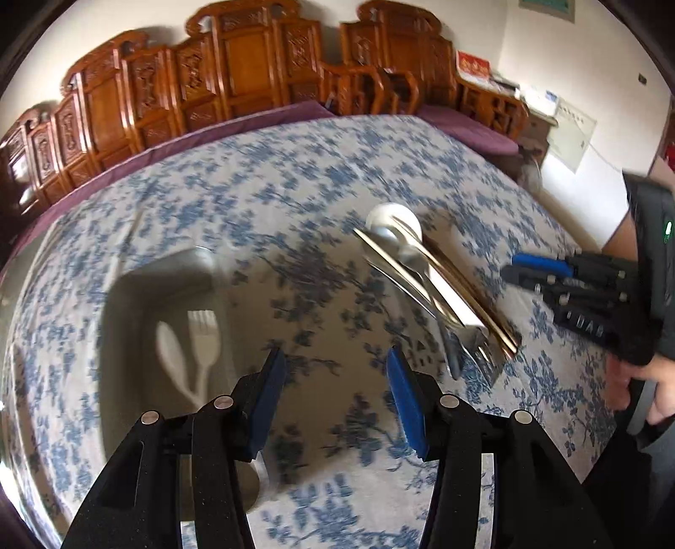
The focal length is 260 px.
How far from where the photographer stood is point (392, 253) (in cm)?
25.6

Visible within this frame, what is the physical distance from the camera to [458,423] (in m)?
0.063

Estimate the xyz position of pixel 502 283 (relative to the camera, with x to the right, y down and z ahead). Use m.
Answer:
(0.188, -0.004, 0.253)

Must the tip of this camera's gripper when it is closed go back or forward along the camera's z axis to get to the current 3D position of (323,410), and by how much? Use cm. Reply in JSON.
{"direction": "forward", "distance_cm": 4.7}

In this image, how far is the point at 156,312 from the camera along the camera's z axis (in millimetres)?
219

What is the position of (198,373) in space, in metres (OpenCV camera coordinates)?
(-0.117, 0.073, 0.188)

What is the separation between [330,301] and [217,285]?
0.114 metres

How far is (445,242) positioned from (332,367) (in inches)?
7.73

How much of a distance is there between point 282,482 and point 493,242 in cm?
34.8

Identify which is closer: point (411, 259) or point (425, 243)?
point (411, 259)

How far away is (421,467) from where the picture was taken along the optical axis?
0.492 ft

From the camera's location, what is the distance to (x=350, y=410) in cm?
17.9

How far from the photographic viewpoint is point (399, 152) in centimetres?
43.0

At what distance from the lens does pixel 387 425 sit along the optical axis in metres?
0.171

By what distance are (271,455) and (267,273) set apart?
0.170 metres

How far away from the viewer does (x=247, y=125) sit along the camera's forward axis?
81.5 cm

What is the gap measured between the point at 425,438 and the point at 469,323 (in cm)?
17.2

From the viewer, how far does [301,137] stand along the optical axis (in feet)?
1.517

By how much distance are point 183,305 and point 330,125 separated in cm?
50.5

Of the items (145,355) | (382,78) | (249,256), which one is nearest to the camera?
(145,355)

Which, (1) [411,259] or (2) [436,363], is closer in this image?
(2) [436,363]

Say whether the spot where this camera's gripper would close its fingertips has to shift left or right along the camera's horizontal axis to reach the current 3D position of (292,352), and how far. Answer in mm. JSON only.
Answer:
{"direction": "left", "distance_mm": 37}

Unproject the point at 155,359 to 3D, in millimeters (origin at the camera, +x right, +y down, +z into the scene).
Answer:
(-169, 67, 191)

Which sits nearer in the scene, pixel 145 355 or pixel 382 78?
pixel 145 355

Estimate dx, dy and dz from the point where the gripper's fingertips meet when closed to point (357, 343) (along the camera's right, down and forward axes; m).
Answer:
(0.017, 0.012, 0.081)

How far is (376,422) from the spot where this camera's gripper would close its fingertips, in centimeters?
8.3

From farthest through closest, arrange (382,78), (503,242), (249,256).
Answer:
(382,78)
(503,242)
(249,256)
